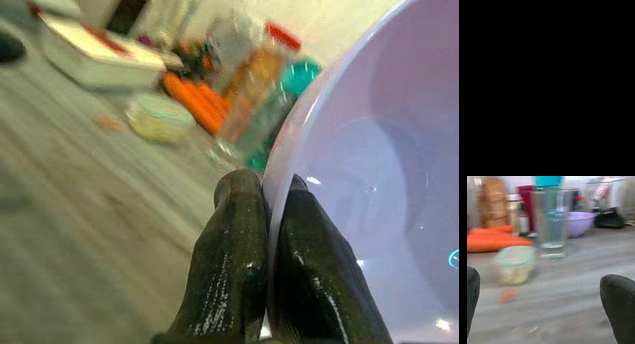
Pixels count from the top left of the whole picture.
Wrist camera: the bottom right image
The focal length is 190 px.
Can you tell whether the small lidded tub at column 514, row 264 is broader than 10 centimeters? Reply YES or NO.
NO.
Estimate how far from the lens the small lidded tub at column 514, row 264 is. Answer in centimeters. Just the number.
30.4
